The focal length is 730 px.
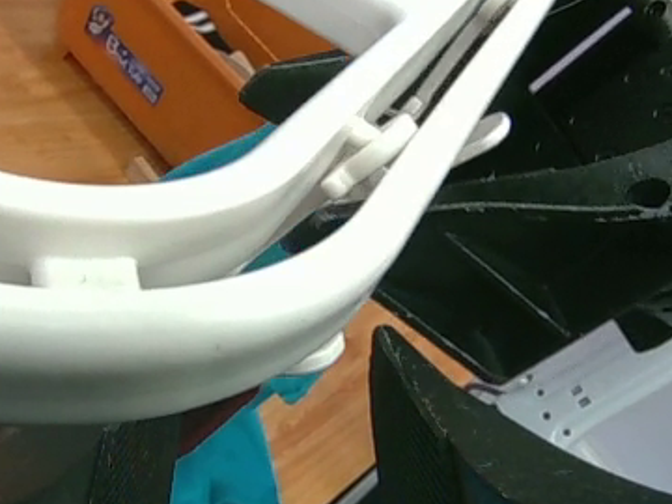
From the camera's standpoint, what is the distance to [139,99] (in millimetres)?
739

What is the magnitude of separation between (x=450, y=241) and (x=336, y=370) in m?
0.58

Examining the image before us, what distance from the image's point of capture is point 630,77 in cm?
20.4

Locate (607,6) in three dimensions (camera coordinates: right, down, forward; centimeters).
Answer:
(7.3, -6.6, 20.0)

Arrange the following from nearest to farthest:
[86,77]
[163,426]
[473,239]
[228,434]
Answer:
1. [163,426]
2. [473,239]
3. [228,434]
4. [86,77]

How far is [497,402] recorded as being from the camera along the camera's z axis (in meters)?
0.58

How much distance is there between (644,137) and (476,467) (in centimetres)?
14.1

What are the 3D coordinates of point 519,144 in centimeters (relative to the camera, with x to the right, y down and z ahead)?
(5.2, -3.1, 21.2)

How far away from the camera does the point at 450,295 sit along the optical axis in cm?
18.1

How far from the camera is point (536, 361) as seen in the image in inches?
7.50

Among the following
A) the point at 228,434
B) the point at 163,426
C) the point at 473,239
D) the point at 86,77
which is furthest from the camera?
the point at 86,77

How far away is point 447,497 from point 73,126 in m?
0.73

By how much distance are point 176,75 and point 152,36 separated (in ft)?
0.15

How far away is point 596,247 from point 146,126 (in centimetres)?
64.2

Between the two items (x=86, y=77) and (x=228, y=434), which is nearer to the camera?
(x=228, y=434)

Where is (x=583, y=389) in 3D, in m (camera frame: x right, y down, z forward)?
(0.182, 0.102, 0.552)

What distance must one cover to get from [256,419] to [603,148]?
48.3cm

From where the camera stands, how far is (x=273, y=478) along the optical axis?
1.957 feet

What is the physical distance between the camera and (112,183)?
0.72 meters

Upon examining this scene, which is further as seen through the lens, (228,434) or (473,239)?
(228,434)

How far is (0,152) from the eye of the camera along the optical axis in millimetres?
661

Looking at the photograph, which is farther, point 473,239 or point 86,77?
point 86,77

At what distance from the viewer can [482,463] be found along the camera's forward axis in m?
0.08
